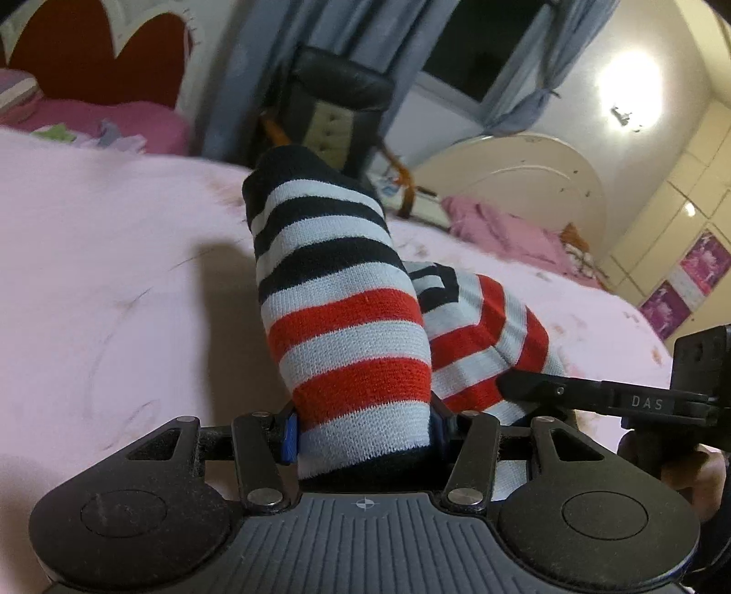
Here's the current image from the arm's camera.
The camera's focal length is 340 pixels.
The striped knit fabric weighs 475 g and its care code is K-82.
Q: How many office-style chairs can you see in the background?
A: One chair
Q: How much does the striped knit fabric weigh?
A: 475 g
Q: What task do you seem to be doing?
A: You seem to be handling a striped knit garment on a bed, perhaps to fold or spread it out.
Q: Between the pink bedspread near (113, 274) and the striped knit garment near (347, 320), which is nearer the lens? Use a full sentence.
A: Between the striped knit garment near (347, 320) and the pink bedspread near (113, 274), the one more in the foreground is the striped knit garment.
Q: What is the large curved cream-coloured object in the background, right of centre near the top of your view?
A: It looks like the rounded headboard of a bed.
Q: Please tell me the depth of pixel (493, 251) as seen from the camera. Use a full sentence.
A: From the viewpoint of this photo, pixel (493, 251) is 1617 mm away.
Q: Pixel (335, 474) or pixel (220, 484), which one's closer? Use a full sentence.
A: Of pixel (220, 484) and pixel (335, 474), the camera is closer to pixel (335, 474).
